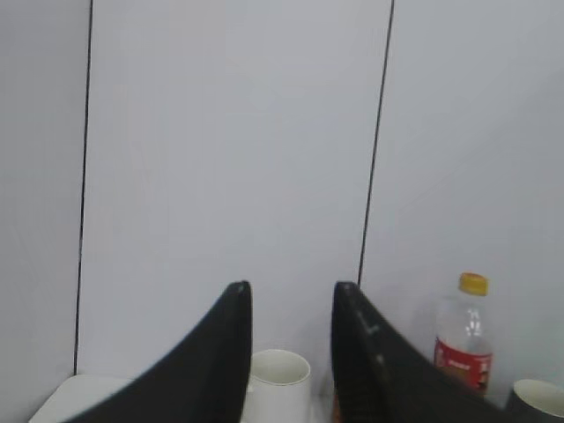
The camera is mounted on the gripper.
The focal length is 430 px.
[request] Camera distance of the pale panelled wall near (230, 159)? If it isn't there, say "None".
[reply] 59.6 centimetres
